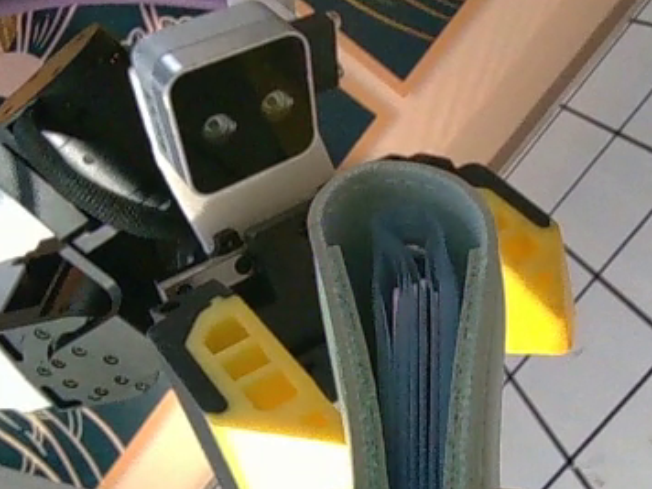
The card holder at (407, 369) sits 3 in from the camera.
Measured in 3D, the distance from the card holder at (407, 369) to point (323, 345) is 6 in.
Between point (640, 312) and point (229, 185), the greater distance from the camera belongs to point (640, 312).
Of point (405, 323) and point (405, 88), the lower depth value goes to point (405, 323).
